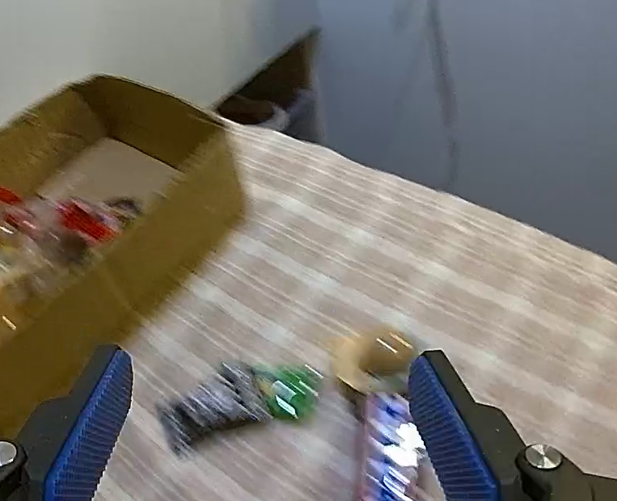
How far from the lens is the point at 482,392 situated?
220 mm

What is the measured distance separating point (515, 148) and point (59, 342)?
0.657 m

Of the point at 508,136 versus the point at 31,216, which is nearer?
the point at 31,216

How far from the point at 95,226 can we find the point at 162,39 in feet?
1.125

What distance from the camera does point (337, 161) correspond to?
13.06 inches

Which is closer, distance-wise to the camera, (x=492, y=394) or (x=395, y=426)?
(x=395, y=426)

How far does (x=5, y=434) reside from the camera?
0.214 metres

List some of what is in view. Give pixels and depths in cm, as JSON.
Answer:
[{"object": "green packet", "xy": [286, 388], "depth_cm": 22.6}, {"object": "dark packet", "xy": [214, 407], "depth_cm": 21.7}, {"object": "round gold sweet", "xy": [376, 352], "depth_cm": 22.2}]

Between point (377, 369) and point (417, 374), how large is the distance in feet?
0.362

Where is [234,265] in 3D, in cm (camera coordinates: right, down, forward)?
(-4.2, 0.9, 28.3)

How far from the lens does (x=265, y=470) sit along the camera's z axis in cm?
20.8

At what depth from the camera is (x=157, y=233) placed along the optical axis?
0.800 ft

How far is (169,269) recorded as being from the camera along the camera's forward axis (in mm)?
268

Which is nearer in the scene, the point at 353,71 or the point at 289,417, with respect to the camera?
the point at 289,417

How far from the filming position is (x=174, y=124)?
0.310 m

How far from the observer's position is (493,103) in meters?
0.651

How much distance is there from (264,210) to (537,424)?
0.200 m

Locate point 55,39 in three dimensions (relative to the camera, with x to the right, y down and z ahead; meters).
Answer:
(-0.235, -0.198, 0.393)
